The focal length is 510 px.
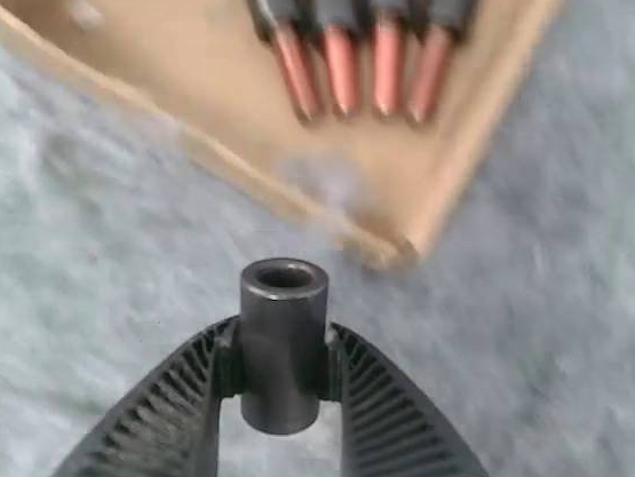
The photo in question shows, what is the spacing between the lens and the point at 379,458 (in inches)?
3.37

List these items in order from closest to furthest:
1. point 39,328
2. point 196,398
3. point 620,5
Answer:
1. point 196,398
2. point 39,328
3. point 620,5

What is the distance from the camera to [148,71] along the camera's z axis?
22.3 cm

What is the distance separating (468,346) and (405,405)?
11.6 centimetres

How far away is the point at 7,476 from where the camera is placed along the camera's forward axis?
17.2 cm

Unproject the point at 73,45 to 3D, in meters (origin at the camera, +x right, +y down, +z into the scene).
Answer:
(-0.105, -0.083, 0.224)

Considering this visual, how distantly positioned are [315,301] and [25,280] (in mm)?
135

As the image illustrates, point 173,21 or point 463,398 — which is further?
point 173,21

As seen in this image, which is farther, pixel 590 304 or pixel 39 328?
pixel 590 304

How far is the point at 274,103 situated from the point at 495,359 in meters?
0.14

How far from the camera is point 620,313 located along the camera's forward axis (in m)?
0.21

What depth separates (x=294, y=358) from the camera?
0.12 meters

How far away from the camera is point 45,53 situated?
18.1cm

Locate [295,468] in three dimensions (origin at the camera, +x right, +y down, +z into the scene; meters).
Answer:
(-0.008, 0.082, 0.182)

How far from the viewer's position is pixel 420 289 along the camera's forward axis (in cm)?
21.2

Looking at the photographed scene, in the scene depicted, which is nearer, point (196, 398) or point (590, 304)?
point (196, 398)

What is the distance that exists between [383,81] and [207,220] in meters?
0.09

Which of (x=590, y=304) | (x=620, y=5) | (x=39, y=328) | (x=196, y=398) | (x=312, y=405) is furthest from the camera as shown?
(x=620, y=5)

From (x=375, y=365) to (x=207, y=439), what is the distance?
0.125 ft

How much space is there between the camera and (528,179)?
23.1 centimetres

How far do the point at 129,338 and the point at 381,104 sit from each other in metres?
0.14

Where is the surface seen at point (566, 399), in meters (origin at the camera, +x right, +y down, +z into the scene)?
(0.097, 0.063, 0.201)

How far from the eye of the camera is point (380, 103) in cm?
21.9
